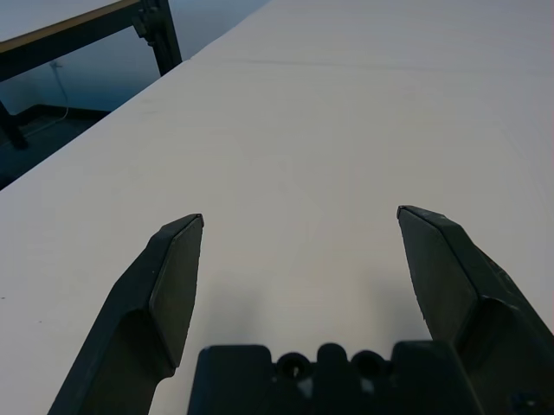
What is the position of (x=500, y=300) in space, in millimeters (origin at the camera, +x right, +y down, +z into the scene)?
(49, 20, 74)

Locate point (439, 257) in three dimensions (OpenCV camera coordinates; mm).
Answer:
(46, 13, 96)

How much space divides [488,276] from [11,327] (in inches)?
8.70

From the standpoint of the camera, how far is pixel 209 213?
0.240 metres

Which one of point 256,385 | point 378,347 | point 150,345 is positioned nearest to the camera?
point 256,385

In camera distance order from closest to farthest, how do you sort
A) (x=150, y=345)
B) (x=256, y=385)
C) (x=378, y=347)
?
(x=256, y=385) → (x=150, y=345) → (x=378, y=347)

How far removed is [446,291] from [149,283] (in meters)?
0.077

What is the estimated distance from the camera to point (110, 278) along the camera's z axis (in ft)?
0.655

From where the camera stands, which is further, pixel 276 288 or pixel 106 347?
pixel 276 288

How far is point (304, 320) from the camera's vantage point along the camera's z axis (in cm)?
17.3

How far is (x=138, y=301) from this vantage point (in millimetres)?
77

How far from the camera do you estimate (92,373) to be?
0.206 ft

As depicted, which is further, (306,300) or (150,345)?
(306,300)

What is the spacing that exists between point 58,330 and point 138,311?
13.6 cm

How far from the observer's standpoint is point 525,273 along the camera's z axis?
187mm

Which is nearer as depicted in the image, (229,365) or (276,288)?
(229,365)

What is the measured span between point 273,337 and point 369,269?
68mm

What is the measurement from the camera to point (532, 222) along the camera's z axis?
8.49 inches

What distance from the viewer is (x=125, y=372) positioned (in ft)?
0.240

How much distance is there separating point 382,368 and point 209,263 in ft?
0.513

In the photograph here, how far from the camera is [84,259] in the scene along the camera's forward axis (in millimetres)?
213

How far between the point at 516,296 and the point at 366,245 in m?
0.136

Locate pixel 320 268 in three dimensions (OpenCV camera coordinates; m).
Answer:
(0.024, 0.034, 0.198)
